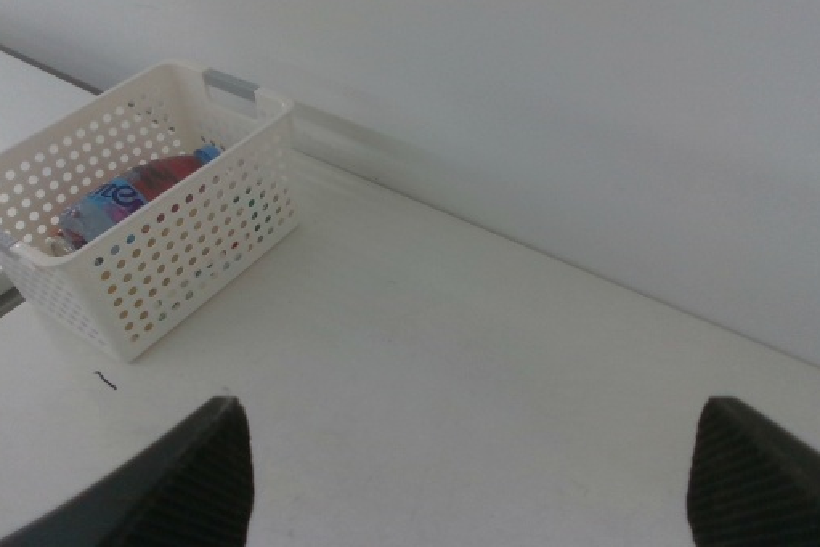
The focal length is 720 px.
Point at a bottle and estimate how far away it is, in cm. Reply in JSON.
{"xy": [145, 183], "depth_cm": 66.2}
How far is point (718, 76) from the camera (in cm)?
50.8
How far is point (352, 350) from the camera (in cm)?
65.9
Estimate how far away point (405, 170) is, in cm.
79.3
